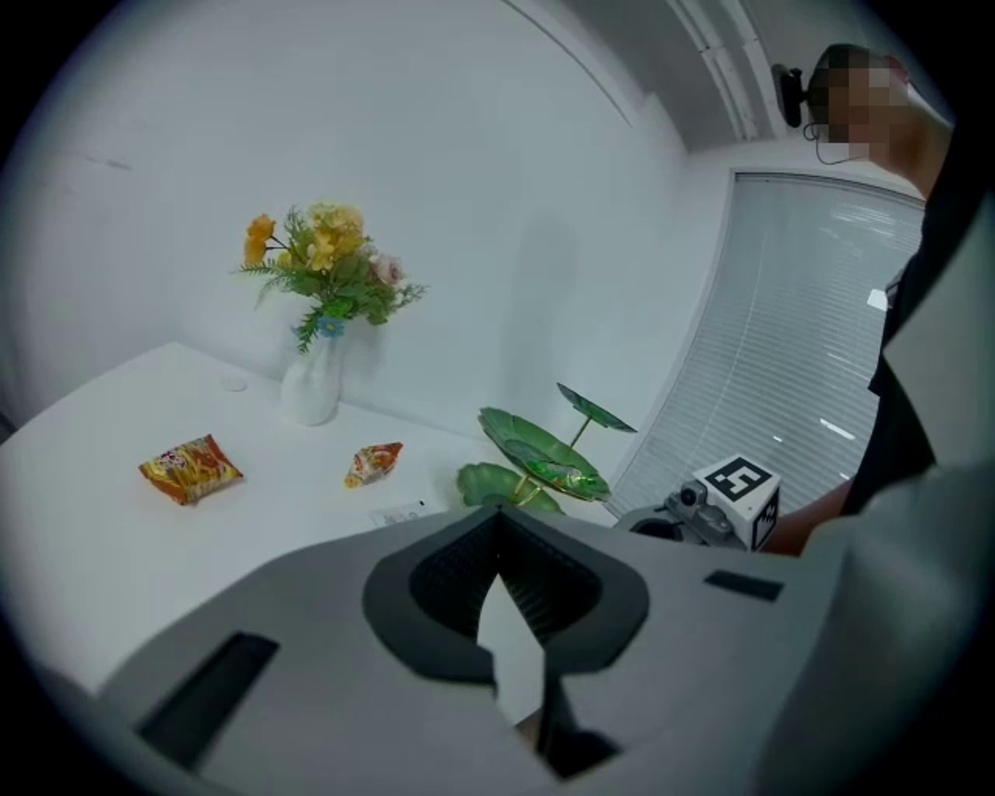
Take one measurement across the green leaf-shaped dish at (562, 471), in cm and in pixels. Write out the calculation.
Physical size: about 19.0 cm
Edge pixels: (480, 414), (606, 498)
Size in pixels = sqrt((606 - 480)^2 + (498 - 414)^2) = 151 px
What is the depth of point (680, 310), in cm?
68.3
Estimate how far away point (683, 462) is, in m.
0.597
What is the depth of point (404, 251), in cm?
45.2
